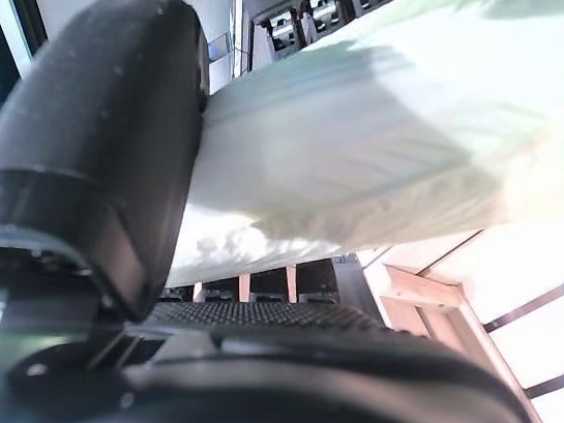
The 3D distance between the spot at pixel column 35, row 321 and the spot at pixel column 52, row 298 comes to 0.4 centimetres.
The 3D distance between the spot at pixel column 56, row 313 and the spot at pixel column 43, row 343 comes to 0.5 centimetres.
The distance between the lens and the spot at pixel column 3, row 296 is 4.6 centimetres.
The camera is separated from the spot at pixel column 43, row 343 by 4.6 centimetres.
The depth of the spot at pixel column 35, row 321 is 4.6 centimetres.
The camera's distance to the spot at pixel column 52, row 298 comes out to 4.7 centimetres.
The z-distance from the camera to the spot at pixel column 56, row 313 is 4.7 centimetres.
